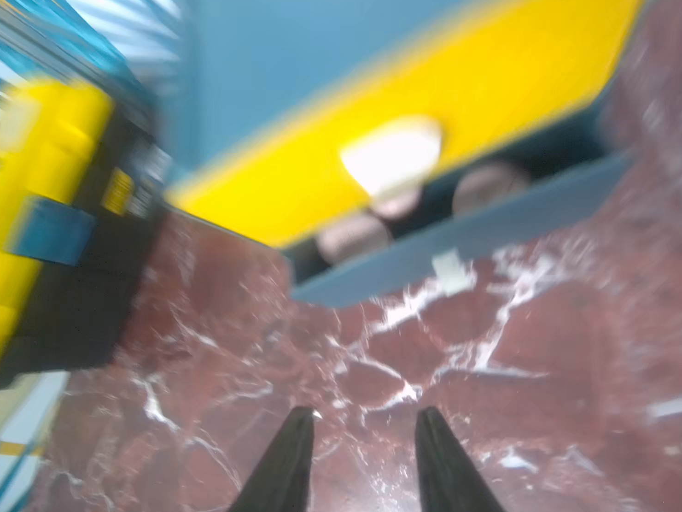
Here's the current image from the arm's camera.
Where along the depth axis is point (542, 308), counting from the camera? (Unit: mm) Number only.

252

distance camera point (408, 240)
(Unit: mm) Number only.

161

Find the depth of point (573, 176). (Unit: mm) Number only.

133

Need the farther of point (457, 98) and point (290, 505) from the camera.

point (457, 98)

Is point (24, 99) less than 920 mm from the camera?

Yep

